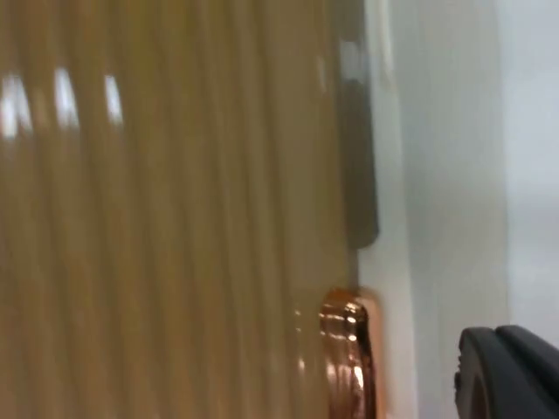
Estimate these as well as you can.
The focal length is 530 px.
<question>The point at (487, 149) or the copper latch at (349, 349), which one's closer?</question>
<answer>the copper latch at (349, 349)</answer>
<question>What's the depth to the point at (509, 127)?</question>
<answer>237 mm</answer>
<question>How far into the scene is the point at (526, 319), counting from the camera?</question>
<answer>239 mm</answer>
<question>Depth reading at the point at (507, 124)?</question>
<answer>237 mm</answer>
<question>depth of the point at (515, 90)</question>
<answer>233 mm</answer>
